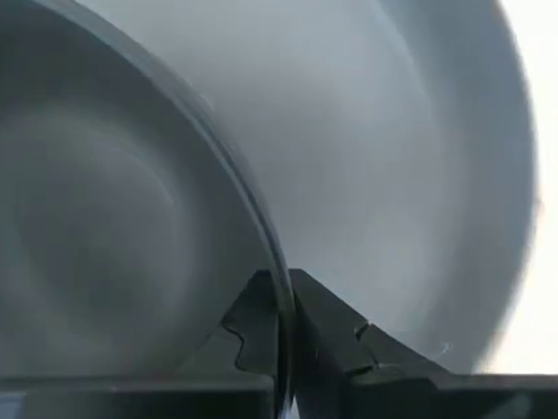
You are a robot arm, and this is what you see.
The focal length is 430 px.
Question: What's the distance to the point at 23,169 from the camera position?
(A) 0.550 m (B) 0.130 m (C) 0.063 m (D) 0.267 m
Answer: B

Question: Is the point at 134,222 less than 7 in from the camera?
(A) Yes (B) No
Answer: A

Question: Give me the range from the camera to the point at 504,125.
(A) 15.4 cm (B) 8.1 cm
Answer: A

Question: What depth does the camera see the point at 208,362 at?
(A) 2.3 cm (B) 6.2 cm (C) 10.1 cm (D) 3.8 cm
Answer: B

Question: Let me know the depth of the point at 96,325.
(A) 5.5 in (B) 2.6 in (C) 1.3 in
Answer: A

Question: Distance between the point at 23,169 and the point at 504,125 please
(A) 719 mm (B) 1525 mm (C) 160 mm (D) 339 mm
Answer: C

